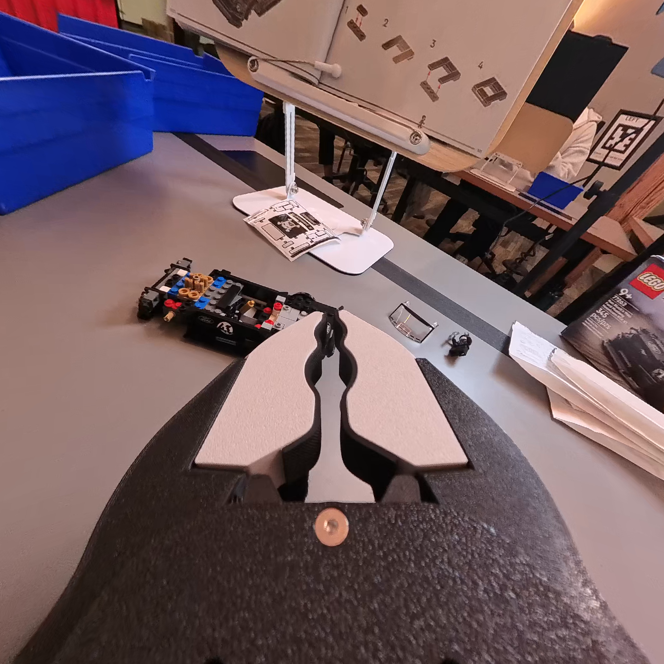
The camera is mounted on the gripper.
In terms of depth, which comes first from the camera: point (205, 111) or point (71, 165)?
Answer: Point (71, 165).
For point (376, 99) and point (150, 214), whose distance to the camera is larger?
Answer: Point (150, 214).
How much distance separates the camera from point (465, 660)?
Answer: 0.037m.
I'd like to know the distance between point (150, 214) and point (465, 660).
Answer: 0.417m.
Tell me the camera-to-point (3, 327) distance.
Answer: 0.191m.
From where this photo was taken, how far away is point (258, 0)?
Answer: 0.270m.
